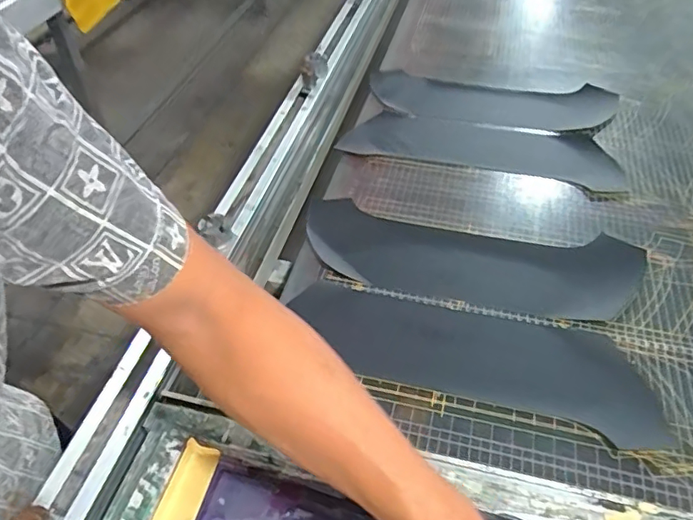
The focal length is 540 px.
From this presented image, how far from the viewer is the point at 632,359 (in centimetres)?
58.0

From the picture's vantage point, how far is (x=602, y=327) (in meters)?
0.605

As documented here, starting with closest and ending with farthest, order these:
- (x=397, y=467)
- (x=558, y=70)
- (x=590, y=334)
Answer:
(x=397, y=467) → (x=590, y=334) → (x=558, y=70)

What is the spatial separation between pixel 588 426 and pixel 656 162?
0.494 m

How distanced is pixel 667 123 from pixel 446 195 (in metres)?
0.439

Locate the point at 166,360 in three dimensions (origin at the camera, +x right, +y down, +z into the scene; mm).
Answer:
(-179, 100, 537)

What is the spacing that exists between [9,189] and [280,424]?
19.2cm

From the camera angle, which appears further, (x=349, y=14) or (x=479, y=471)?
(x=349, y=14)

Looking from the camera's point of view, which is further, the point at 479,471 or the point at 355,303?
the point at 355,303

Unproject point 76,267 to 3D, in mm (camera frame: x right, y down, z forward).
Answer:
(-130, 4, 261)

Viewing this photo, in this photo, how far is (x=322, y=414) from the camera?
324 millimetres

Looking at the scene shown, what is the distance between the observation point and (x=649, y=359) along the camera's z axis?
1.888 feet

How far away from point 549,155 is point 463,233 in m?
0.237

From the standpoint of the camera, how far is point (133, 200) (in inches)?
10.85

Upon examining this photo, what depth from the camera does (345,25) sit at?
109.3 centimetres

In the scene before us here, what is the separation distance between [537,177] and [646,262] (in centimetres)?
20.0

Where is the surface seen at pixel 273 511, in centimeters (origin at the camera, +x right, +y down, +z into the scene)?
(-6.5, 22.4, 47.7)

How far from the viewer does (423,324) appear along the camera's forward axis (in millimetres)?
625

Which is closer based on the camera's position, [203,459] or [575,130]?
[203,459]

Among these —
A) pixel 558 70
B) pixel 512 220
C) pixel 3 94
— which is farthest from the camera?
pixel 558 70

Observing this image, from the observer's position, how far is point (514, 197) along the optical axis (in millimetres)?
766

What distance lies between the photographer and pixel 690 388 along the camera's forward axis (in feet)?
1.808
